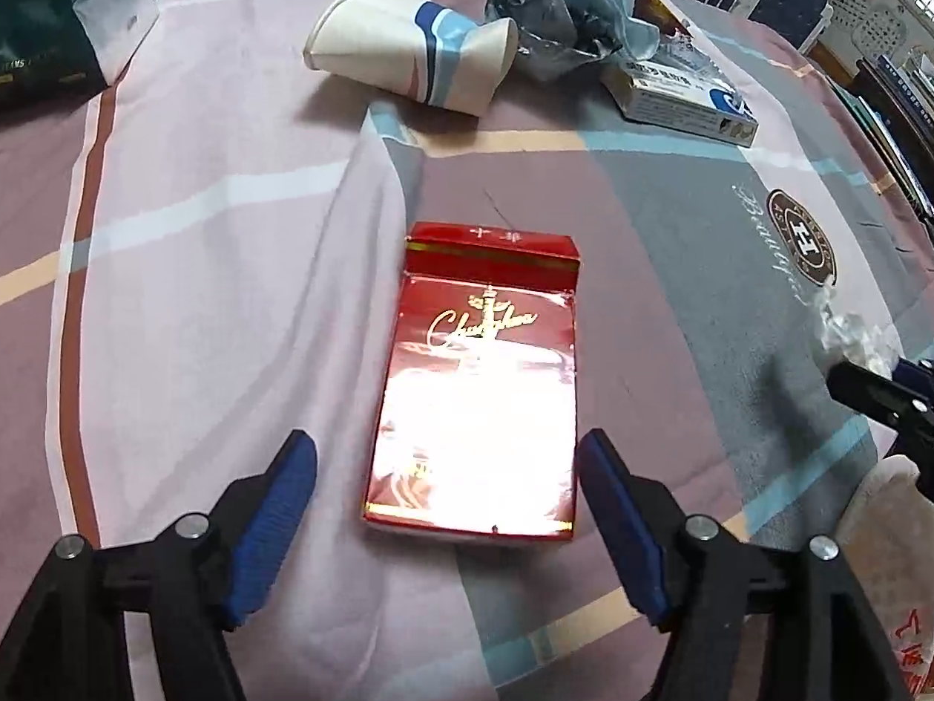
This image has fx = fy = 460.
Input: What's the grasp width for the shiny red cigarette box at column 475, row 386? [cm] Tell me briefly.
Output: Probably around 5.4 cm.
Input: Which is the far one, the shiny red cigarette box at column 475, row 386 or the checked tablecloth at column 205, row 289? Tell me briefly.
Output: That's the checked tablecloth.
